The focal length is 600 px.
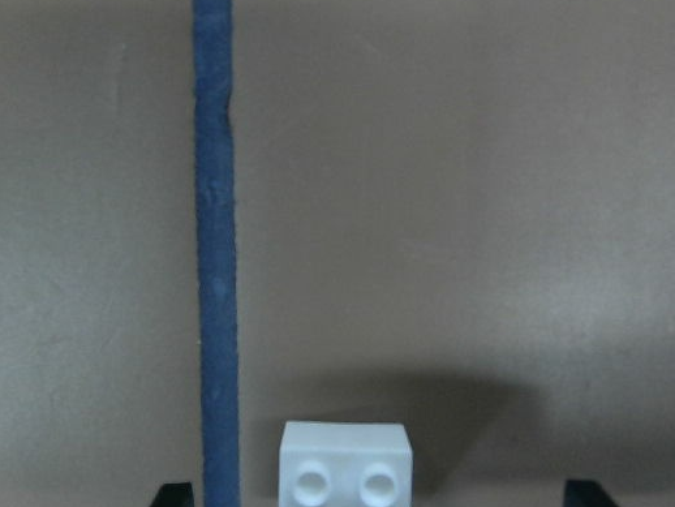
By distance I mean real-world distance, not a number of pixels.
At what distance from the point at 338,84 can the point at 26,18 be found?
0.083 m

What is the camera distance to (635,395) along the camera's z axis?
6.42 inches

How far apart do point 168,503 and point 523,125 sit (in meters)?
0.126

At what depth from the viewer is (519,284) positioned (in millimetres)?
161

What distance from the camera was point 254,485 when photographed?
16.5cm

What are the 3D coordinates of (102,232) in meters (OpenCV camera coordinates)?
(-0.063, -0.006, 0.162)

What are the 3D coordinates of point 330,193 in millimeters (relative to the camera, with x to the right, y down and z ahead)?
(-2, -16, 160)

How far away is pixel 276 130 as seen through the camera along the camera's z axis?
159mm

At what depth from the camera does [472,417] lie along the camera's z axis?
164 millimetres

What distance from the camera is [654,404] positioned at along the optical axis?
6.42 inches

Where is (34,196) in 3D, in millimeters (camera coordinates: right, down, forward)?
(-81, -15, 161)

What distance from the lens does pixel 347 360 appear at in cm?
16.3

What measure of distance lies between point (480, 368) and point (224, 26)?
113mm

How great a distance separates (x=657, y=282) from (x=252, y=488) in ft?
0.406

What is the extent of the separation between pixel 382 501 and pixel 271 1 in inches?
5.02

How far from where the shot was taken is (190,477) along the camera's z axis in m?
0.165

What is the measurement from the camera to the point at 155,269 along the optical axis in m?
0.162

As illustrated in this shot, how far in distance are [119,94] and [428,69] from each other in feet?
0.266
